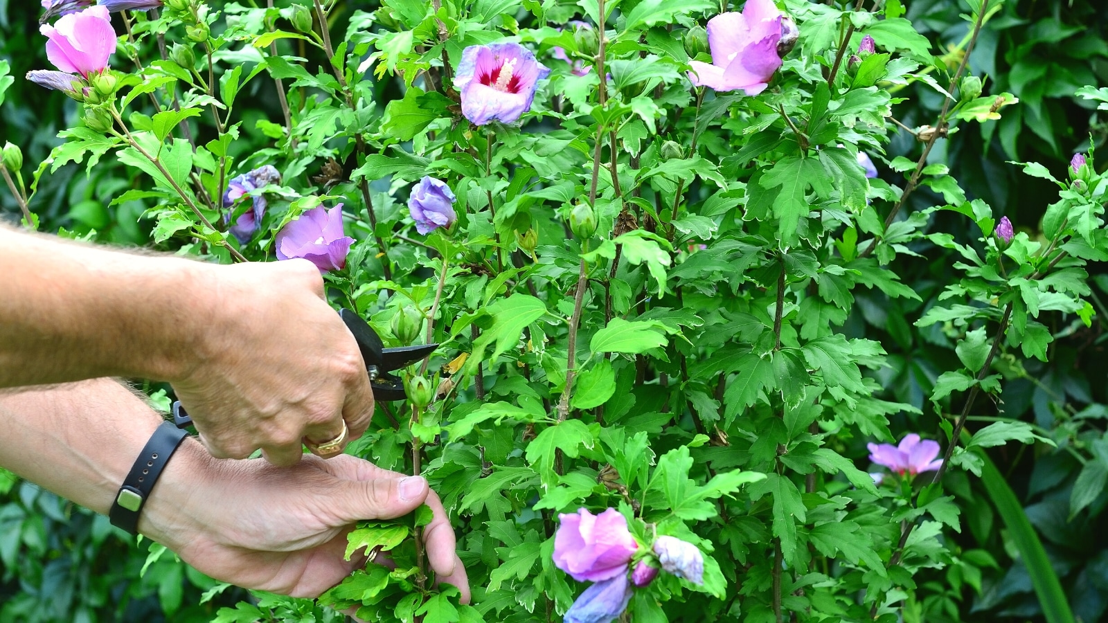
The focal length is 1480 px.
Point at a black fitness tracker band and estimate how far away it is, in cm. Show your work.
Pixel: (144, 477)
Edges: (116, 527), (173, 425)
Size in pixels = √((173 - 116)² + (527 - 425)²) = 117 px
Physical size ≈ 7.7 cm
Distance = focal length × physical size / size in pixels = 1480 × 7.7 / 117 = 97.4 cm
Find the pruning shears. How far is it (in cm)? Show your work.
Pixel: (372, 363)
Edges: (173, 411), (437, 345)
Size in pixels = √((437 - 173)² + (411 - 345)²) = 272 px
Physical size ≈ 16.0 cm
Distance = focal length × physical size / size in pixels = 1480 × 16.0 / 272 = 87.1 cm
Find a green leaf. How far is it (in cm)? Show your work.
Pixel: (1005, 435)
Edges: (967, 444), (1052, 441)
Size in pixels = √((1052 - 967)² + (444 - 441)²) = 85 px
Physical size ≈ 6.3 cm
Distance = focal length × physical size / size in pixels = 1480 × 6.3 / 85 = 109.7 cm
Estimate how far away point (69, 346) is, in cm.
77.1
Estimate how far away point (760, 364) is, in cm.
91.9
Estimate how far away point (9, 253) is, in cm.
75.3
